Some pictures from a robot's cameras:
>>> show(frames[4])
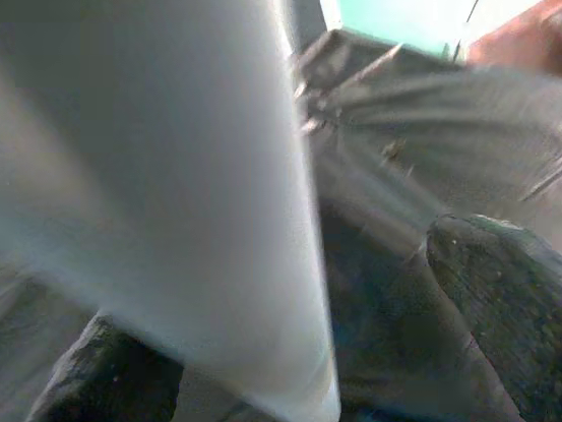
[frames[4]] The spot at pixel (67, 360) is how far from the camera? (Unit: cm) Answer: 6.4 cm
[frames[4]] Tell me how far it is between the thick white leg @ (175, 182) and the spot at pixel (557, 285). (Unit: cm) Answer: 6.3 cm
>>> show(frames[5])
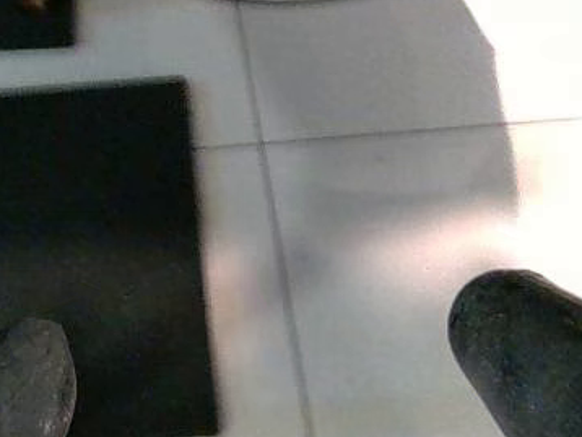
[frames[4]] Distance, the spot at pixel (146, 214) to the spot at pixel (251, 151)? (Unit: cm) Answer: 2.3 cm
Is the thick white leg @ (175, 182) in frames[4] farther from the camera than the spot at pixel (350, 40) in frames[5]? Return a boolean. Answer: false
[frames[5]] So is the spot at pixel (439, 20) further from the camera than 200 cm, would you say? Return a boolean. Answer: false
